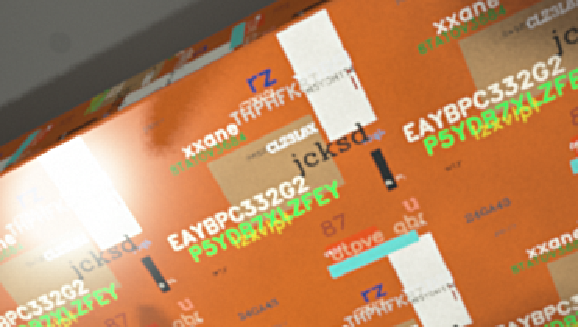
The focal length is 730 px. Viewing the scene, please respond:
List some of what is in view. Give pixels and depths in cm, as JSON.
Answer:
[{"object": "box", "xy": [345, 240], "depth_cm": 18.7}]

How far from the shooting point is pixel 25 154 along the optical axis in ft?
0.598

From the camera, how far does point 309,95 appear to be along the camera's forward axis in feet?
0.565

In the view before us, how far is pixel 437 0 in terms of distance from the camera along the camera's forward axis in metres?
0.165

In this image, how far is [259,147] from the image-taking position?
0.177 m

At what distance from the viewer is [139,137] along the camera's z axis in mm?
175
